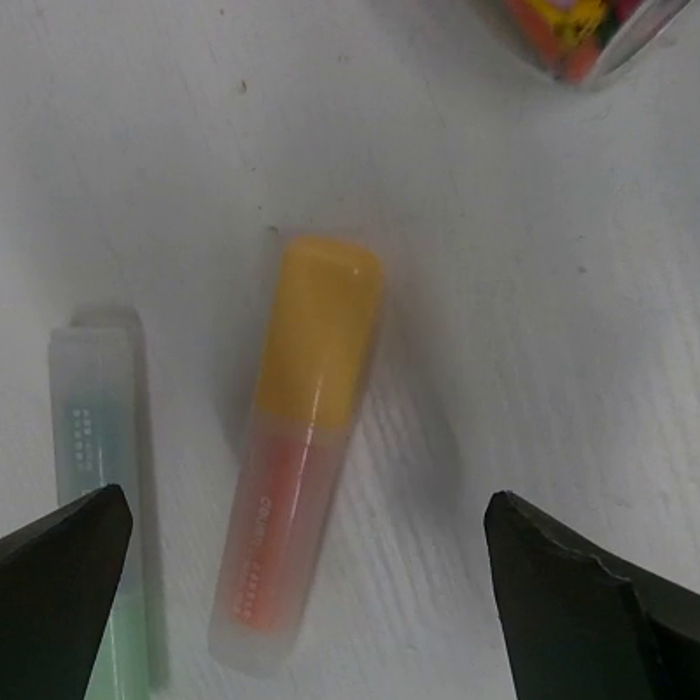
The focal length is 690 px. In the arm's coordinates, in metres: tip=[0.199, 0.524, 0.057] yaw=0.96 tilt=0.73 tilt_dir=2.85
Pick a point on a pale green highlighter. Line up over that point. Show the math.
Pale green highlighter: at (121, 662)
Where the gripper would land: (329, 484)
Gap right in the image ≈ -0.063 m
Gap up in the image ≈ -0.059 m
Image right, in the arm's axes = (cos(yaw), sin(yaw)) = (cos(0.96), sin(0.96)) = (0.574, 0.819)
Image up, in the arm's axes = (-sin(yaw), cos(yaw)) = (-0.819, 0.574)
Move = gap right * image right + gap up * image up = -0.063 * (0.574, 0.819) + (-0.059) * (-0.819, 0.574) = (0.012, -0.085) m
Goal = tip + move = (0.199, 0.524) + (0.012, -0.085) = (0.211, 0.439) m
Distance to move = sqrt(0.012^2 + (-0.085)^2) = 0.086 m
Already lined up (within 0.02 m)? 0.086 >= 0.02, so no
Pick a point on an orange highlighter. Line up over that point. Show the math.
Orange highlighter: at (296, 459)
Where the gripper would land: (329, 484)
Gap right in the image ≈ -0.007 m
Gap up in the image ≈ 0.006 m
Image right, in the arm's axes = (cos(yaw), sin(yaw)) = (cos(0.96), sin(0.96)) = (0.574, 0.819)
Image up, in the arm's axes = (-sin(yaw), cos(yaw)) = (-0.819, 0.574)
Move = gap right * image right + gap up * image up = -0.007 * (0.574, 0.819) + 0.006 * (-0.819, 0.574) = (-0.009, -0.002) m
Goal = tip + move = (0.199, 0.524) + (-0.009, -0.002) = (0.190, 0.522) m
Distance to move = sqrt((-0.009)^2 + (-0.002)^2) = 0.009 m
Already lined up (within 0.02 m)? 0.009 < 0.02, so yes
